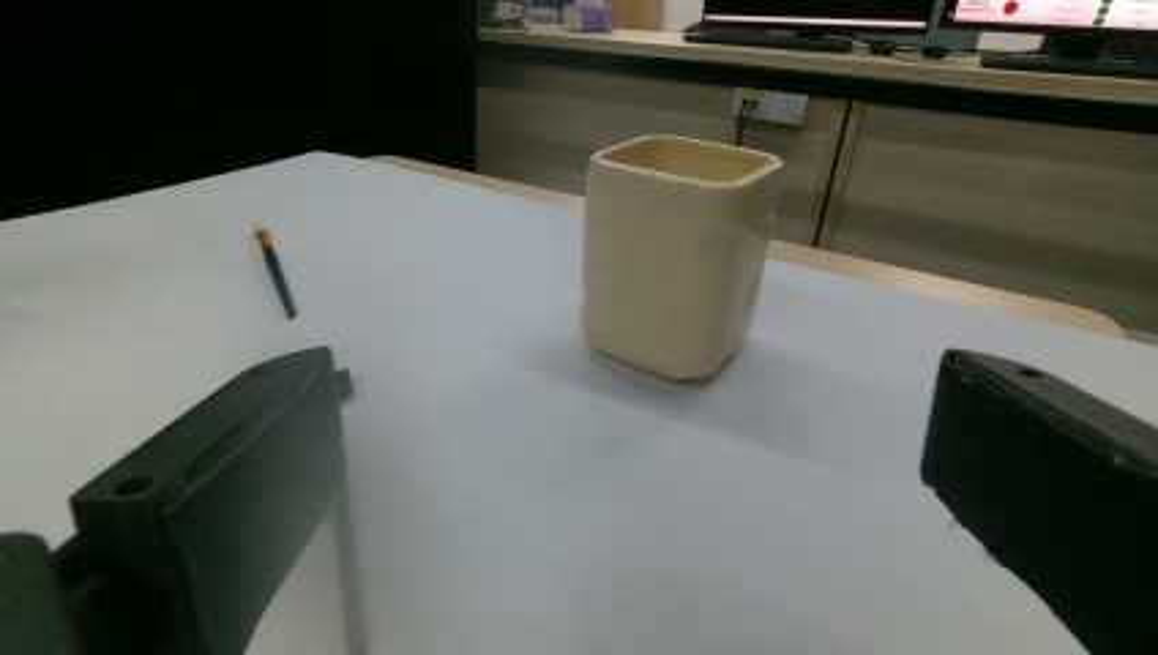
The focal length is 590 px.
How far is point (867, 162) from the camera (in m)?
1.383
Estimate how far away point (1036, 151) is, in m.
1.224
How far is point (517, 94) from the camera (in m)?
1.734
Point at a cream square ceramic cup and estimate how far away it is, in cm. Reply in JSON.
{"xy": [681, 192], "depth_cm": 26.3}
